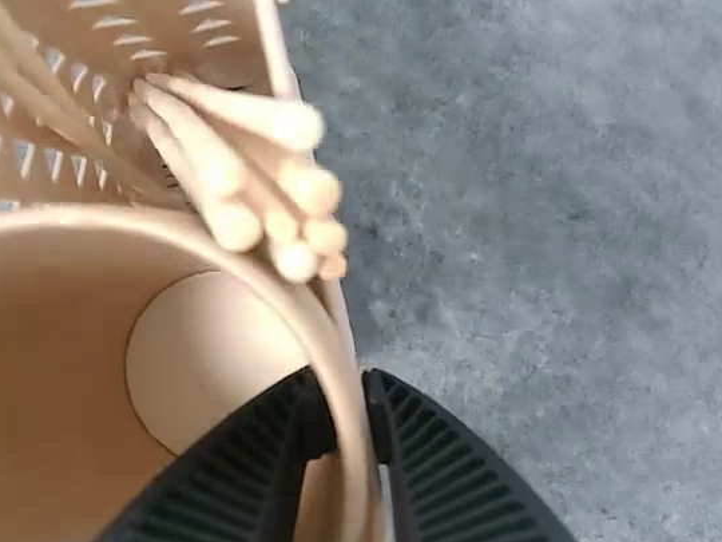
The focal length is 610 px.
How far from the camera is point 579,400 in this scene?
29.7 cm

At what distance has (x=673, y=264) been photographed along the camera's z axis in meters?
0.296

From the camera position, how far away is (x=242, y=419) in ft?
0.361

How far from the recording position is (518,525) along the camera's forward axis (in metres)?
0.087

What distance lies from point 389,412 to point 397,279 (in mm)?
159

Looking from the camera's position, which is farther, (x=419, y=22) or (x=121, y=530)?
(x=419, y=22)

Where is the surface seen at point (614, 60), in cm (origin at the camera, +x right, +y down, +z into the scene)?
(11.5, -9.5, 27.7)

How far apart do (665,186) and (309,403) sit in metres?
0.240

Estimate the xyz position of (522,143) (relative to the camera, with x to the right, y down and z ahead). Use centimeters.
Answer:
(7.3, -5.8, 27.5)

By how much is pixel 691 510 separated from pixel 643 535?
0.030 metres

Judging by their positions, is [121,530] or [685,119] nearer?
[121,530]

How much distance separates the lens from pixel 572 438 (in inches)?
11.81

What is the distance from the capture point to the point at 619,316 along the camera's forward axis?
29.5 cm

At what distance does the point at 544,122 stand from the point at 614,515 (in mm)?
202

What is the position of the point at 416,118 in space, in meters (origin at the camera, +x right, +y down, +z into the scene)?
(0.024, -0.066, 0.266)

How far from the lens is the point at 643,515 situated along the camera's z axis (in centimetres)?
31.2

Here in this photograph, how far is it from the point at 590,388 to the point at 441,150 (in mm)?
139

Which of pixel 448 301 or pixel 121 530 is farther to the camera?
pixel 448 301

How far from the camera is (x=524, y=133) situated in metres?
0.275

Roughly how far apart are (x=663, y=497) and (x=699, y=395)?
0.185 feet

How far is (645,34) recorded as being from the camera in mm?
278
